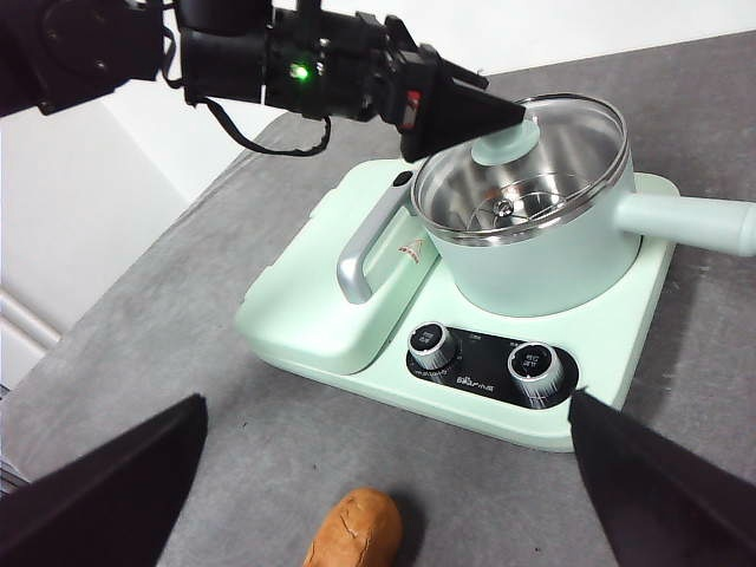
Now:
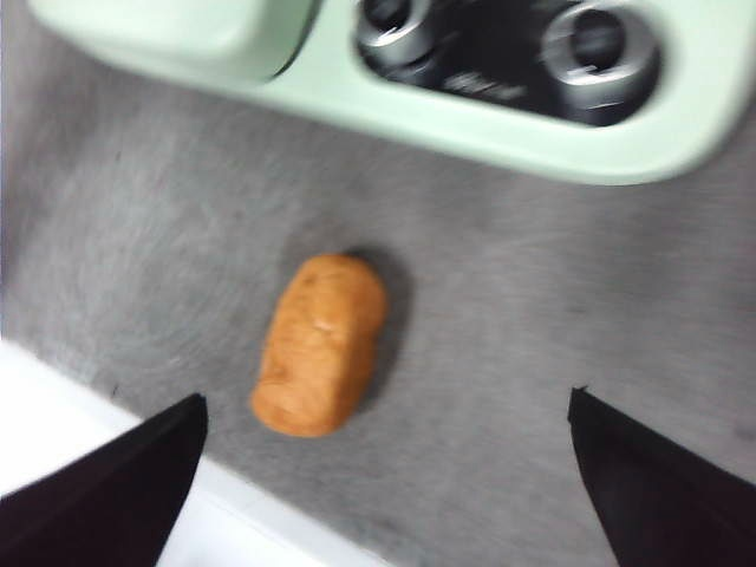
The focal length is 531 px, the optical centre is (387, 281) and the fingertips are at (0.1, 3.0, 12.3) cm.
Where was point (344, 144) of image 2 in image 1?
[395, 422]
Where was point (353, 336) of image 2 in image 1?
[372, 542]
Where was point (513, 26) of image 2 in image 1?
[492, 352]
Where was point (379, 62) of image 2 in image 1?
[419, 367]
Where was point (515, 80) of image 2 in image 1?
[493, 381]
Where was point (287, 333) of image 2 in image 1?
[328, 533]
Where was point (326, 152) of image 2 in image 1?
[382, 427]
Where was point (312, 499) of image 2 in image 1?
out of view
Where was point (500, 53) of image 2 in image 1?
[486, 367]
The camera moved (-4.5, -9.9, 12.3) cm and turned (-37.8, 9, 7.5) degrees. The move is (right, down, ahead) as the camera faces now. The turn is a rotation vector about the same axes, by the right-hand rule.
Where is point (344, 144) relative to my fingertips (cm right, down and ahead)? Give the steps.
In image 1: (395, 422)
Lens distortion: small
Without the rotation = (395, 422) rotated by (37.8, -9, -7.5) degrees = (301, 60)
Disparity in y = 60 − 144 = -84 px
Pixels from centre = 60 − 281 = -221 px
Depth = (focal length × move down − pixels from centre × move ahead) ÷ disparity = (531 × (-9.9) − (-221) × 12.3) ÷ (-84) = (-5256.9 − (-2718.3)) ÷ (-84) = -2538.6 ÷ (-84) = 30.2 cm
Right of the camera = (x − centre x) × depth ÷ focal length = (344 − 387) × 30.2 ÷ 531 = -2.4 cm
Down from the camera = (y − centre y) × depth ÷ focal length = (144 − 281) × 30.2 ÷ 531 = -7.8 cm
Offset = (right, down, depth) − fingertips = (-2.4, -7.8, 30.2) − (0.1, 3.0, 12.3) = (-2.5, -10.8, 17.9) cm
Is that point where the fingertips would close? no
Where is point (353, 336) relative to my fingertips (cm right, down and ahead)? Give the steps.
In image 1: (372, 542)
Lens distortion: small
Without the rotation = (372, 542) rotated by (37.8, -9, -7.5) degrees = (299, 178)
Disparity in y = 178 − 336 = -158 px
Pixels from centre = 178 − 281 = -103 px
Depth = (focal length × move down − pixels from centre × move ahead) ÷ disparity = (531 × (-9.9) − (-103) × 12.3) ÷ (-158) = (-5256.9 − (-1266.9)) ÷ (-158) = -3990 ÷ (-158) = 25.3 cm
Right of the camera = (x − centre x) × depth ÷ focal length = (353 − 387) × 25.3 ÷ 531 = -1.6 cm
Down from the camera = (y − centre y) × depth ÷ focal length = (336 − 281) × 25.3 ÷ 531 = 2.6 cm
Offset = (right, down, depth) − fingertips = (-1.6, 2.6, 25.3) − (0.1, 3.0, 12.3) = (-1.7, -0.4, 13.0) cm
Is that point where the fingertips would close? no
